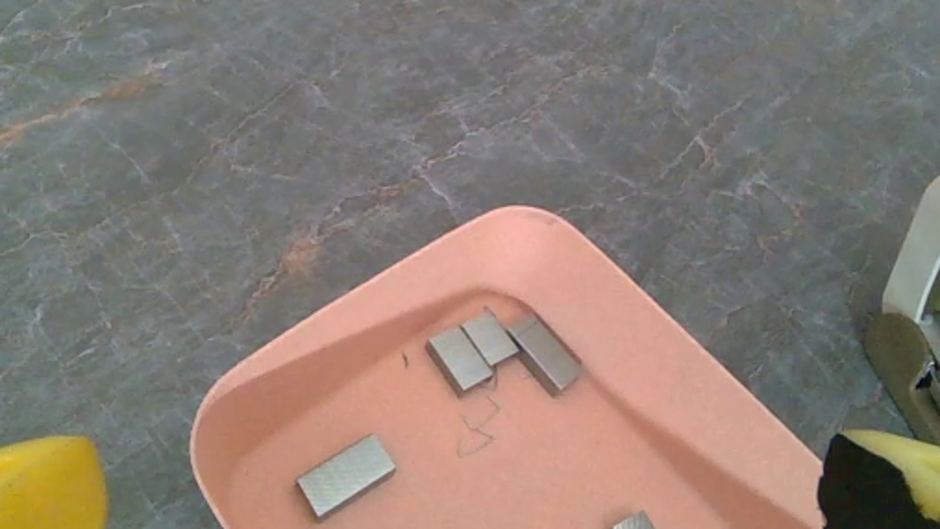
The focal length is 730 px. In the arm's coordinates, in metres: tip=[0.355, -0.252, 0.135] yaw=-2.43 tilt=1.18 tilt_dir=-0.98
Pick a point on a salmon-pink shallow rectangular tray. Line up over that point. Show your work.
Salmon-pink shallow rectangular tray: pixel (519, 474)
Where the gripper would land: below the image
Offset right in the image ≈ 0.050 m
Offset up in the image ≈ 0.047 m
Image right, in the arm's axes = (cos(yaw), sin(yaw)) = (cos(-2.43), sin(-2.43)) = (-0.757, -0.653)
Image up, in the arm's axes = (-sin(yaw), cos(yaw)) = (0.653, -0.757)
Move = offset right * image right + offset up * image up = 0.050 * (-0.757, -0.653) + 0.047 * (0.653, -0.757) = (-0.007, -0.068) m
New position = tip + move = (0.355, -0.252) + (-0.007, -0.068) = (0.348, -0.320) m
Distance to move = sqrt((-0.007)^2 + (-0.068)^2) = 0.068 m
Lined up before the move (within 0.02 m)? 0.068 >= 0.02, so no
